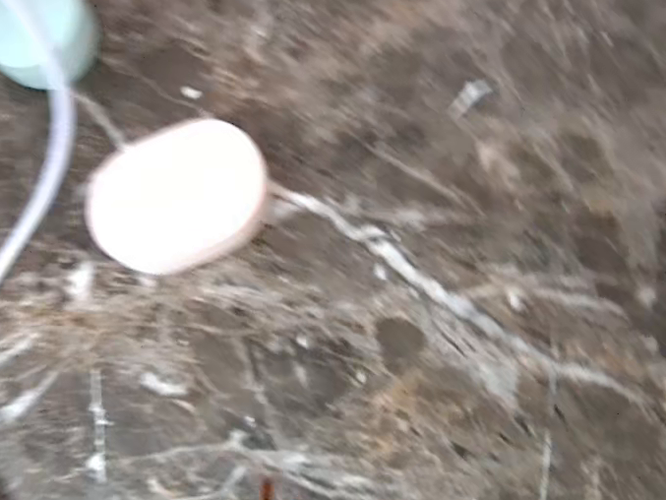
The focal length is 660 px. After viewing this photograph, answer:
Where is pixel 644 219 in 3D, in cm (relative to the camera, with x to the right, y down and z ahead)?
(9.9, -1.0, 22.6)

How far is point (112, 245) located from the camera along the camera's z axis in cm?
20.8

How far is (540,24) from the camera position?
0.795 feet

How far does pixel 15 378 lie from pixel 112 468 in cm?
4.7

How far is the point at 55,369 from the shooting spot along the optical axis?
0.738 ft

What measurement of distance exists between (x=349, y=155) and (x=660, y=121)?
0.340 feet

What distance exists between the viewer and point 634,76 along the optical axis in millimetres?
237

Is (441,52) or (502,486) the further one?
(441,52)

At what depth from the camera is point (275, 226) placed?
23.2cm

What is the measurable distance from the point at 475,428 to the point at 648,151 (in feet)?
0.339

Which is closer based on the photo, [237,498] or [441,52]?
[237,498]

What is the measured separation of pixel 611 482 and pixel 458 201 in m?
0.092

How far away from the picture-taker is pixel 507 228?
0.748 ft

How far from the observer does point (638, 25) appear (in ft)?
0.788

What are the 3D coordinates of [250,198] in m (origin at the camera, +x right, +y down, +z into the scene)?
(-0.027, -0.016, 0.209)

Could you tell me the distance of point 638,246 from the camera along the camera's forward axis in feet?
0.737

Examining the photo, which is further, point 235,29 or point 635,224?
point 235,29

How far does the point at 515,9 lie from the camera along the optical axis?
0.244 metres

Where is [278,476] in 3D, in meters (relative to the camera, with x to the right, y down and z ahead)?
(-0.019, 0.067, 0.215)

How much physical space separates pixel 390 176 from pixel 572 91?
0.068m
